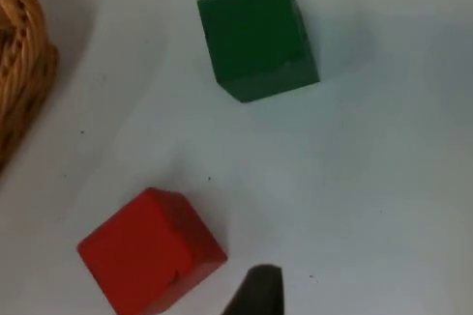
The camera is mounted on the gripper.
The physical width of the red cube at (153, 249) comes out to six centimetres.
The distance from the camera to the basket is thirty-one centimetres.
